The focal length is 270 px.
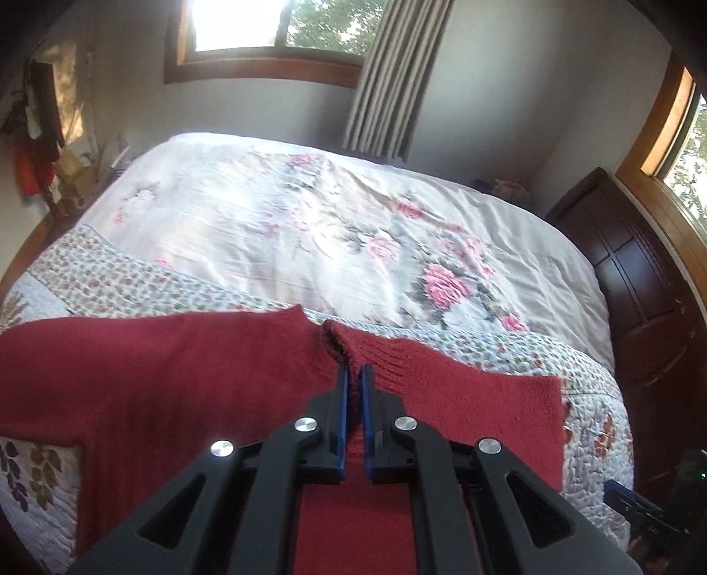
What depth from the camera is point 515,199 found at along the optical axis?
53.23 inches

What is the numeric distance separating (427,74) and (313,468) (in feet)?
5.163

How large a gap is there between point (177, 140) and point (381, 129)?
3.482 ft

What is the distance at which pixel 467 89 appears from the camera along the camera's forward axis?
1.044 meters

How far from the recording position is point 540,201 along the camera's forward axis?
1305 millimetres

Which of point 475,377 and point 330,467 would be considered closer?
point 330,467

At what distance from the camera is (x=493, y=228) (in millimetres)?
819

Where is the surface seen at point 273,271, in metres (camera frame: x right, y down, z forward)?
(-0.173, -0.064, 0.572)

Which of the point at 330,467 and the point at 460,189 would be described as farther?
the point at 460,189

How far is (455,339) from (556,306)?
0.489 metres

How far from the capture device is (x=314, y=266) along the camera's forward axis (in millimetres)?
597

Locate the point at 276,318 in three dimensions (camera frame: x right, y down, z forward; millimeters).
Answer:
(-94, 22, 328)

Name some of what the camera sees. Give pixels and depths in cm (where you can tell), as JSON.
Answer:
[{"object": "sweater", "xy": [146, 389], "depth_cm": 19.0}, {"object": "sleeve cuff", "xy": [340, 343]}]

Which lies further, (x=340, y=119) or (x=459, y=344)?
(x=340, y=119)

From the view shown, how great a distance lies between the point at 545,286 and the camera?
0.669m

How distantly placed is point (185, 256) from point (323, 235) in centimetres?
35.3

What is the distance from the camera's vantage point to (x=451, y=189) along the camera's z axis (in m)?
0.924

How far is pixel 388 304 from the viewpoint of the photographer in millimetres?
579
